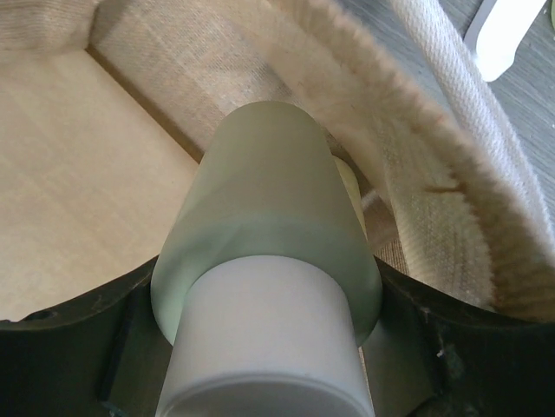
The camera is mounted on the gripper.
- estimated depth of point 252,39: 25.8 cm
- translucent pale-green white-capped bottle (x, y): 260,191
